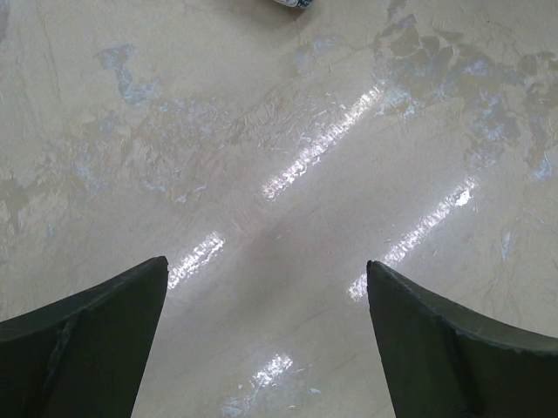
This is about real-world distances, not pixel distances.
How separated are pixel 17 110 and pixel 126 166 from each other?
0.339 ft

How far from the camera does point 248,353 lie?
10.51 inches

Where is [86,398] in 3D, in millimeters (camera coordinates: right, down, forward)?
(-51, 48, 87)

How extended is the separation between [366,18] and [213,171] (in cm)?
18.4

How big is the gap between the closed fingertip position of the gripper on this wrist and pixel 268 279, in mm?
126

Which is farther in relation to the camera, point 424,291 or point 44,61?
point 44,61

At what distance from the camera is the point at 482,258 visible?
0.274m

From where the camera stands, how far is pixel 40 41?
0.282 m

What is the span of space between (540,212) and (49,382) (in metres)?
0.334

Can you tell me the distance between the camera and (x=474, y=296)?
272 millimetres

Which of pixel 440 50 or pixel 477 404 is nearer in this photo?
pixel 477 404

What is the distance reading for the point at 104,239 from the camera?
0.891ft

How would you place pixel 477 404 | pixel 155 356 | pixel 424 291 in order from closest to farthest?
pixel 477 404 < pixel 424 291 < pixel 155 356

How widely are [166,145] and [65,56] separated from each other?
115 millimetres

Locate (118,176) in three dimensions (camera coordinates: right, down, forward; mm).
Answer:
(-136, -29, 275)

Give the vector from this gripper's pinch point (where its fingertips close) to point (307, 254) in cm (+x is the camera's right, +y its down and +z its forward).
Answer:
(2.6, 1.0, 12.5)

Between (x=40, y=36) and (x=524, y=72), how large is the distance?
409 mm

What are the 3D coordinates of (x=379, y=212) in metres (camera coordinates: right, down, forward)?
(0.077, 0.000, 0.276)

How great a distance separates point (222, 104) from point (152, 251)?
0.434 ft

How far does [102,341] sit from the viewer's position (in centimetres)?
9.4

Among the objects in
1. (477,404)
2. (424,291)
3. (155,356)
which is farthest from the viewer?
(155,356)

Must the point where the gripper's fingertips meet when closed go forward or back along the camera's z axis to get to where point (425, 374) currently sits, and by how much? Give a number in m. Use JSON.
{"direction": "back", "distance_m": 0.060}

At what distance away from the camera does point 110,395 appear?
0.099 meters

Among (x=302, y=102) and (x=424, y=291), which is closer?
(x=424, y=291)

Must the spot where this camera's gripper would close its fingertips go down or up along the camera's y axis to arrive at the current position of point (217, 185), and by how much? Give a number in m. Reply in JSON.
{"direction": "up", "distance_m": 0.045}

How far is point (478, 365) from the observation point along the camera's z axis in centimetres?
6.5

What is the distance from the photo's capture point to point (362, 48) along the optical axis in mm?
285
